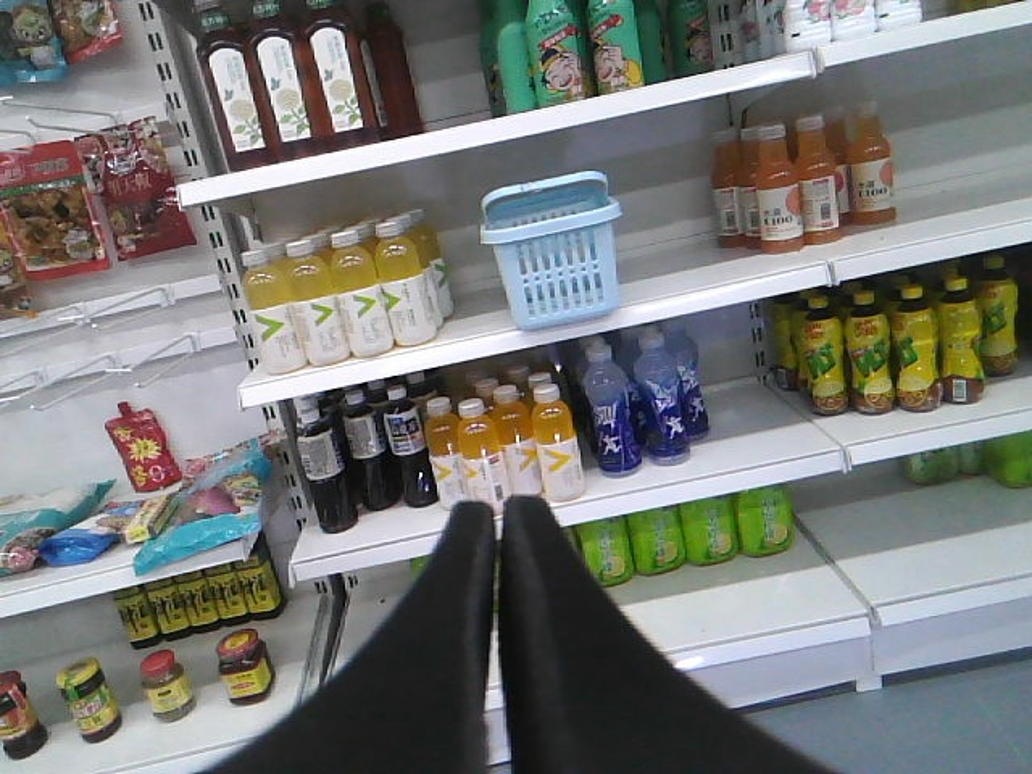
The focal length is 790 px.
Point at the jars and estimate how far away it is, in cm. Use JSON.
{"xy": [160, 686], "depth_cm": 130.6}
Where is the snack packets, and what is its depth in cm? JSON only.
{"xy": [57, 194], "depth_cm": 133.8}
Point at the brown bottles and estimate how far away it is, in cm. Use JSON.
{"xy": [299, 81], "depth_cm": 108.7}
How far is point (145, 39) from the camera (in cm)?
135.5
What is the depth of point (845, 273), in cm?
115.6
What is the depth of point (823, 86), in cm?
142.6
